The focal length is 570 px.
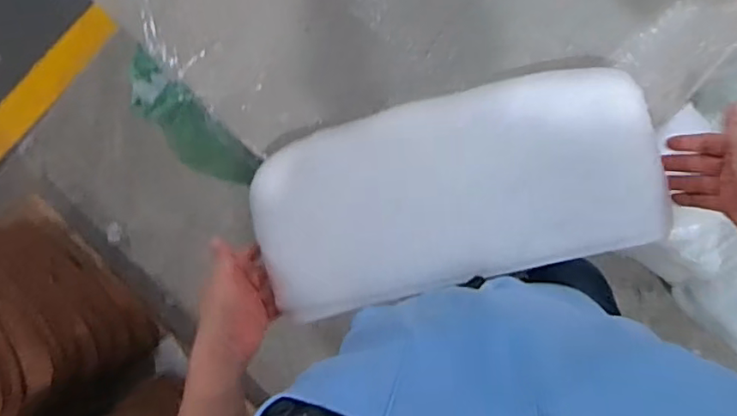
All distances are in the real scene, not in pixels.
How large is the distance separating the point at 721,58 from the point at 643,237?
28.8 centimetres

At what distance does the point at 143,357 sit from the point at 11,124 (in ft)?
2.622

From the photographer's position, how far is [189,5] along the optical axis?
74.5 centimetres

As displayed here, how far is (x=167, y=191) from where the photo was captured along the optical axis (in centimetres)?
160.8

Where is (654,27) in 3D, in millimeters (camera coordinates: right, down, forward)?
(350, -221, 696)

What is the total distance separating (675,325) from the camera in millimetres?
1365

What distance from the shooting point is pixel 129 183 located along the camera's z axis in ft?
5.146

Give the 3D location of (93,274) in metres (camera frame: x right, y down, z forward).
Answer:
(-0.688, 0.166, 1.417)

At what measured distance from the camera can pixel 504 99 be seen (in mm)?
668

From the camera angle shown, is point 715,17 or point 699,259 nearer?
point 715,17

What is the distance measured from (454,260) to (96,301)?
103.7 centimetres

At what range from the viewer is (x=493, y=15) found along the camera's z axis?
715mm

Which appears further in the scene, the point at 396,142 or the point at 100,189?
the point at 100,189

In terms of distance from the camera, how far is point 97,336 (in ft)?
4.172

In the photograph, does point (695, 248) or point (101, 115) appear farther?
point (101, 115)

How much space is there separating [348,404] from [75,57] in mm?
1612

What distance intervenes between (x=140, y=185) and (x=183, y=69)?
92.6 cm

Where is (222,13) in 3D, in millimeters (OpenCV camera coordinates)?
(-192, -255, 744)

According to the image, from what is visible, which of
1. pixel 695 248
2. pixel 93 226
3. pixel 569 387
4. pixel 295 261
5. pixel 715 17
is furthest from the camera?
pixel 93 226

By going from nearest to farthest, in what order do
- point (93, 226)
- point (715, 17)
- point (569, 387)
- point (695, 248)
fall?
point (569, 387)
point (715, 17)
point (695, 248)
point (93, 226)

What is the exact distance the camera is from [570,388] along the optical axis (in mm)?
303

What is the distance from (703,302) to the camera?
1211 mm
